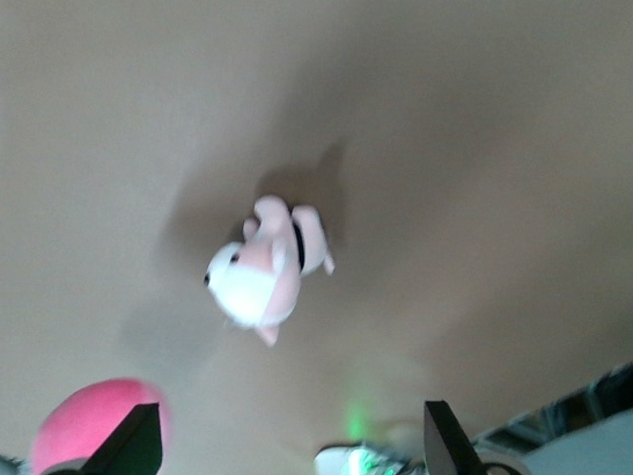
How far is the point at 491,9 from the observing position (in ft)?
1.47

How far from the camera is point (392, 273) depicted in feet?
2.31

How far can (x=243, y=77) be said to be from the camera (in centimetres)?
51.6

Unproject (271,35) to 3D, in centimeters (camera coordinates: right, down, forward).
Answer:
(-4.8, -21.7, 48.3)

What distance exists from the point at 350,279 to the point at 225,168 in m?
0.27

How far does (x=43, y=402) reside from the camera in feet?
3.63

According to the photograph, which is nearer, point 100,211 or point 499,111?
point 499,111

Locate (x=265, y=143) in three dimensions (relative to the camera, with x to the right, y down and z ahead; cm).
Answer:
(-6.4, -11.9, 57.0)

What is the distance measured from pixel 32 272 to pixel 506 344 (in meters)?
0.84

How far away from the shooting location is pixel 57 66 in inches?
20.75

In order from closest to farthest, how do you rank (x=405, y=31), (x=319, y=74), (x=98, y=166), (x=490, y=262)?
(x=405, y=31) < (x=319, y=74) < (x=98, y=166) < (x=490, y=262)

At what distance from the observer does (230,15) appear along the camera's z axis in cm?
47.4

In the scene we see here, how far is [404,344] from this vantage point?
82.1 cm

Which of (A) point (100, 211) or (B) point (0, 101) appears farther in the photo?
(A) point (100, 211)

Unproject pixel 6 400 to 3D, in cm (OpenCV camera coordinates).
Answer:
(-77.7, 40.8, 111.4)

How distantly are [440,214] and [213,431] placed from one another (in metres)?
0.85

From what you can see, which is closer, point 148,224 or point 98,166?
point 98,166

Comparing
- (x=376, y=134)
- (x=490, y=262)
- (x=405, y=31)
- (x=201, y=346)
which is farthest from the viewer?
(x=201, y=346)

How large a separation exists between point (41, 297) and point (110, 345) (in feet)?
0.54

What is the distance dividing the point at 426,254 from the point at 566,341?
334 mm

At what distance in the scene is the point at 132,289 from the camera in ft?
2.57

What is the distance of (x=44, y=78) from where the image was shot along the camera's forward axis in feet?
1.77

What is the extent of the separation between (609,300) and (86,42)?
32.18 inches
